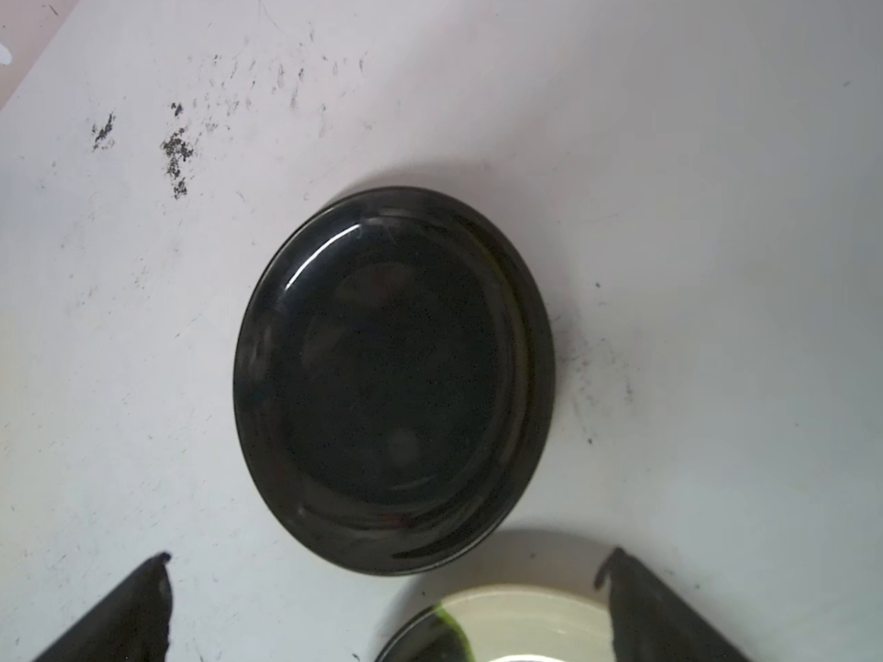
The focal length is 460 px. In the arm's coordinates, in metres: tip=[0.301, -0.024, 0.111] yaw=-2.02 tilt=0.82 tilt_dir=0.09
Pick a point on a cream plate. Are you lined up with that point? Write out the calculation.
Cream plate: at (519, 659)
Going straight down, the gripper lands at: (496, 513)
Gap right in the image ≈ 0.002 m
Gap up in the image ≈ -0.047 m
Image right, in the arm's axes = (cos(yaw), sin(yaw)) = (cos(-2.02), sin(-2.02)) = (-0.434, -0.901)
Image up, in the arm's axes = (-sin(yaw), cos(yaw)) = (0.901, -0.434)
Move = gap right × image right + gap up × image up = 0.002 × (-0.434, -0.901) + (-0.047) × (0.901, -0.434) = (-0.043, 0.019) m
New position = tip + move = (0.301, -0.024) + (-0.043, 0.019) = (0.258, -0.005) m
Distance to move = √((-0.043)² + 0.019²) = 0.047 m
Lined up (within 0.02 m)? 0.047 ≥ 0.02, so no
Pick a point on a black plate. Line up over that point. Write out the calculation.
Black plate: at (391, 382)
Going straight down, the gripper lands at: (496, 513)
Gap right in the image ≈ -0.049 m
Gap up in the image ≈ 0.046 m
Image right, in the arm's axes = (cos(yaw), sin(yaw)) = (cos(-2.02), sin(-2.02)) = (-0.434, -0.901)
Image up, in the arm's axes = (-sin(yaw), cos(yaw)) = (0.901, -0.434)
Move = gap right × image right + gap up × image up = -0.049 × (-0.434, -0.901) + 0.046 × (0.901, -0.434) = (0.063, 0.024) m
New position = tip + move = (0.301, -0.024) + (0.063, 0.024) = (0.364, 0.000) m
Distance to move = √(0.063² + 0.024²) = 0.067 m
Already lined up (within 0.02 m)? 0.067 ≥ 0.02, so no
